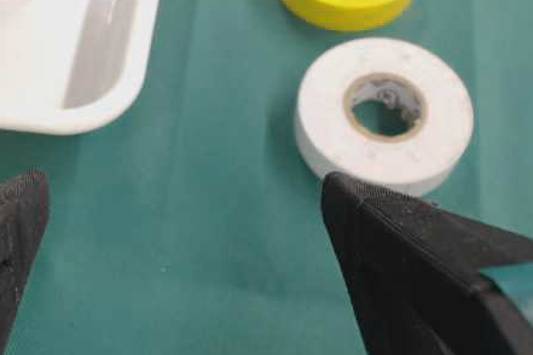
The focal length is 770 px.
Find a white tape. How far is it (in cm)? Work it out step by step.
Pixel: (398, 74)
Opposite edges: (298, 96), (471, 131)
Span in the image = √((471 - 298)² + (131 - 96)²) = 177 px
Physical span ≈ 7.6 cm
Depth = focal length · physical span / span in the image = 770 · 7.6 / 177 = 33.1 cm
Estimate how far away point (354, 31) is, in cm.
38.8
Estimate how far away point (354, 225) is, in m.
0.142
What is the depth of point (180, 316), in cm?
31.6
